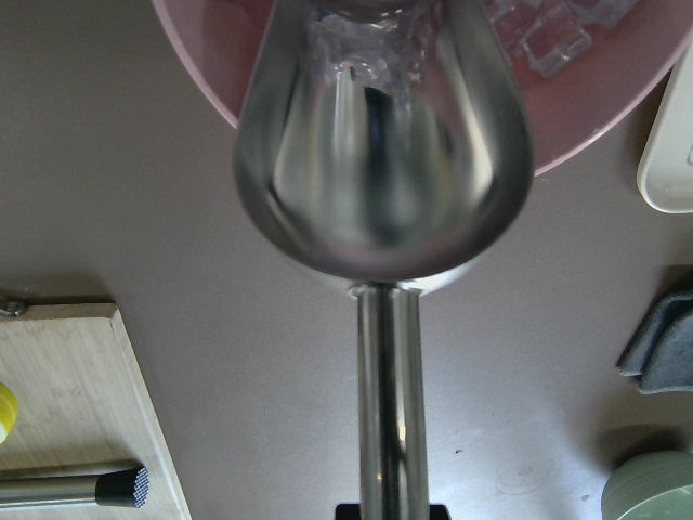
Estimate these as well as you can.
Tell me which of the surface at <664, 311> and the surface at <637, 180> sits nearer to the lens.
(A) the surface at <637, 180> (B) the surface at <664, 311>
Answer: (A) the surface at <637, 180>
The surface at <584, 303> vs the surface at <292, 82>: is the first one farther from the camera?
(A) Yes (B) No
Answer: (A) Yes
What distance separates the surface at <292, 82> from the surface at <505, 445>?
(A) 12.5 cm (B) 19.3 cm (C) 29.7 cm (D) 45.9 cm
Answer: (D) 45.9 cm
